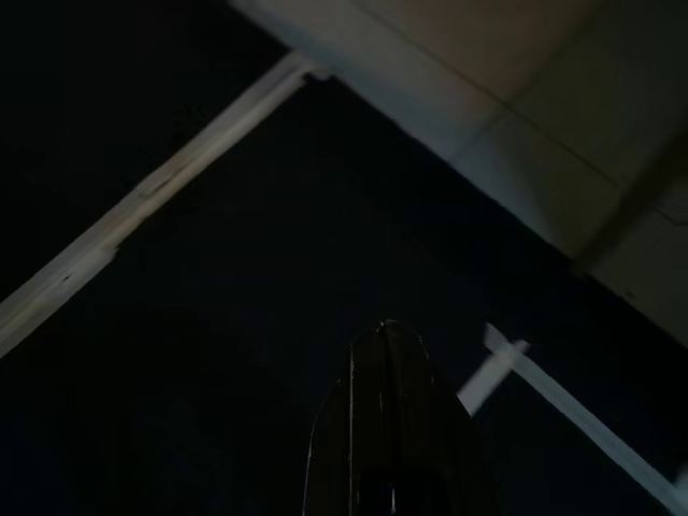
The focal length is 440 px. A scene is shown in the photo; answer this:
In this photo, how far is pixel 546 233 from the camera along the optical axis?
706 mm

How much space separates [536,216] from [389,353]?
707 millimetres

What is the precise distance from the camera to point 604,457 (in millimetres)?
588

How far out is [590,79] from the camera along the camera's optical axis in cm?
80.7

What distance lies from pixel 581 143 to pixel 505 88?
0.167 m

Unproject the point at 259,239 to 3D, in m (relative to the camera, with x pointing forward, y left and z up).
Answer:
(0.697, 0.135, 0.022)

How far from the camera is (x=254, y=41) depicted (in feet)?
2.729

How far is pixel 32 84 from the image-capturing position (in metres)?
0.795

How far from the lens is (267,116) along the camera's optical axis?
2.542 feet

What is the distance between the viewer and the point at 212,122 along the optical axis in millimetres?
771

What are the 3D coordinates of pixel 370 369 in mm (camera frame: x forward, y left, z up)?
(86, -5, -23)

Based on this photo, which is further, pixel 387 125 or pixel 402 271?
pixel 387 125

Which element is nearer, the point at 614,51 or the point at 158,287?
the point at 158,287

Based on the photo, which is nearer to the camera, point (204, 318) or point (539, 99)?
point (204, 318)

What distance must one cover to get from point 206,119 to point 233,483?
586mm

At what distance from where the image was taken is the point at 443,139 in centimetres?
77.1

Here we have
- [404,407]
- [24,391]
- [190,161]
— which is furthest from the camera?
[190,161]

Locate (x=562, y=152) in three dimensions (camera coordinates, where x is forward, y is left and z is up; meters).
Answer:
(0.768, -0.387, 0.179)

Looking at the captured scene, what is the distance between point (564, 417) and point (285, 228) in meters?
0.494

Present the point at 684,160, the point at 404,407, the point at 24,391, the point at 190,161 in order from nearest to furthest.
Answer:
the point at 404,407 → the point at 684,160 → the point at 24,391 → the point at 190,161

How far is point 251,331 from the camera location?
64.9 centimetres

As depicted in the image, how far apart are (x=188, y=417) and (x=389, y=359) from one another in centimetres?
60.8

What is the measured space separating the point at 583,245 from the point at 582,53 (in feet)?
1.301
